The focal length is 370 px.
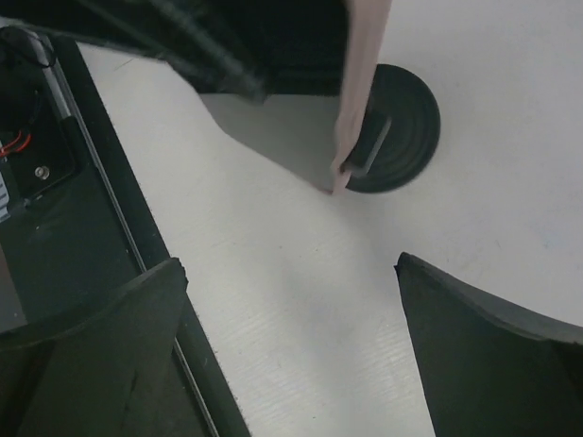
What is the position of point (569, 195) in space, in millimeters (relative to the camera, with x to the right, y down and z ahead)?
(229, -19, 299)

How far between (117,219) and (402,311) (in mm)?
286

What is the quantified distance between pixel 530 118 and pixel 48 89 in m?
0.479

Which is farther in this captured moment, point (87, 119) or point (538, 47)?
point (87, 119)

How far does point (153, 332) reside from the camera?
0.115m

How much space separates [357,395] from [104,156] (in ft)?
1.112

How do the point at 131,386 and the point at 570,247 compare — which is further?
the point at 570,247

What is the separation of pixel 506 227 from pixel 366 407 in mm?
191

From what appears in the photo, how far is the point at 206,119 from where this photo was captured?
0.369 m

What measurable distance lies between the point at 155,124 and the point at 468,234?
31.7 cm

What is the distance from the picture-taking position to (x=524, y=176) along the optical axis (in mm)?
307

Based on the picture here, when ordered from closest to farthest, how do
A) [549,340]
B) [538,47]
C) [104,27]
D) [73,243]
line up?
[549,340], [104,27], [538,47], [73,243]

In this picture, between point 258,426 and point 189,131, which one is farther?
point 189,131

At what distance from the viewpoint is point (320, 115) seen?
105 millimetres

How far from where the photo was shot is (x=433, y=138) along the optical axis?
0.314 meters

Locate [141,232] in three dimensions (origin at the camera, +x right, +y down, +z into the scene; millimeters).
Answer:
(-149, 14, 365)

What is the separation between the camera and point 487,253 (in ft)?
1.000

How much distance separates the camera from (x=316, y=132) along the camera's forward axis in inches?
4.64

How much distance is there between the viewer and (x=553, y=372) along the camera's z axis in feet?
0.198

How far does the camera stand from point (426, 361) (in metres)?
0.118

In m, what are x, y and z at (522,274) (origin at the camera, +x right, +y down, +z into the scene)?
(0.190, 0.046, 0.298)

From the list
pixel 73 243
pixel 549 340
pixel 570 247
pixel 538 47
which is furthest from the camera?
pixel 73 243

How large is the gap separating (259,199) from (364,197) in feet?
0.317
